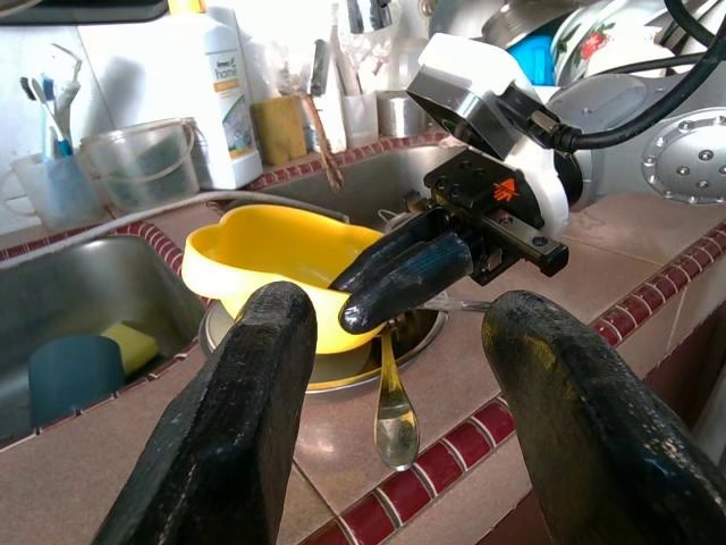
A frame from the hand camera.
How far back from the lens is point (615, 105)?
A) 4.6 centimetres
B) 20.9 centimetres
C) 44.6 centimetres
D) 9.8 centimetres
B
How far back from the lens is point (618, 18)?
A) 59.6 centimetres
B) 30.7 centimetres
A
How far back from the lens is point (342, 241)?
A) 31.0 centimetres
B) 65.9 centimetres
A
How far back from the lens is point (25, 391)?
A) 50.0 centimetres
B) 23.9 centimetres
A
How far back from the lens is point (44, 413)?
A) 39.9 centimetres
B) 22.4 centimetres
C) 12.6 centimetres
A
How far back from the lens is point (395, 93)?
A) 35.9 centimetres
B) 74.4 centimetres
B
